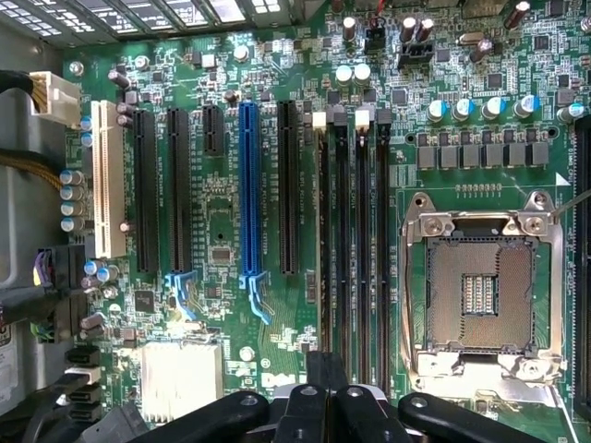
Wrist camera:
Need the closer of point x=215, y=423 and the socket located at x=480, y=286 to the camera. Point x=215, y=423, I think.
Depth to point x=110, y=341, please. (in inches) It's roughly 8.5 inches from the lens.
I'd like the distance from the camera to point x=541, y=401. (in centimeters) The camera is 16.6 centimeters from point x=541, y=401.
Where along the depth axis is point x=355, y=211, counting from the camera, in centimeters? 19.0 centimeters from the camera.
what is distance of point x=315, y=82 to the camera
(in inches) I'd estimate 7.6 inches.
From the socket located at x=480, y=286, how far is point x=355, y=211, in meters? Around 0.073 meters.
